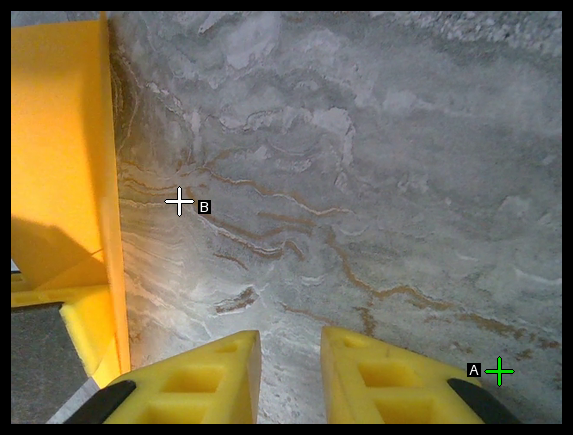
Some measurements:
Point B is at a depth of 142 mm.
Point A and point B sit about 122 mm from each other.
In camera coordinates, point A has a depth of 78 mm.
